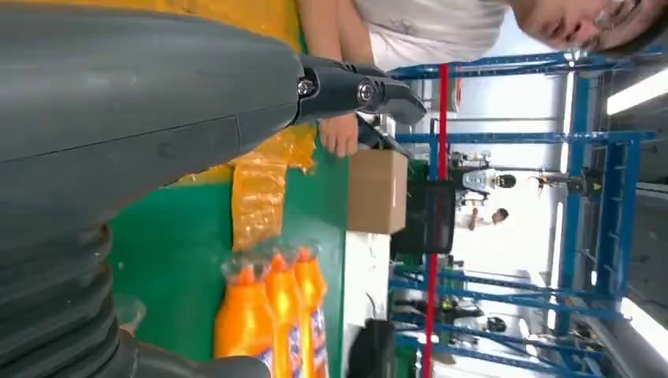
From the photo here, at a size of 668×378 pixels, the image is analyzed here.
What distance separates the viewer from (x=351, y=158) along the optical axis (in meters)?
0.88

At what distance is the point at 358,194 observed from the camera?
0.87 metres

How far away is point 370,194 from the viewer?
2.829 ft

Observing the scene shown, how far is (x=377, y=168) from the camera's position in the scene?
2.825 ft

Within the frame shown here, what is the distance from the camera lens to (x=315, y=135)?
27.35 inches

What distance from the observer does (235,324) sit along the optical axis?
0.42m

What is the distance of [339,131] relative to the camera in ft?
2.24
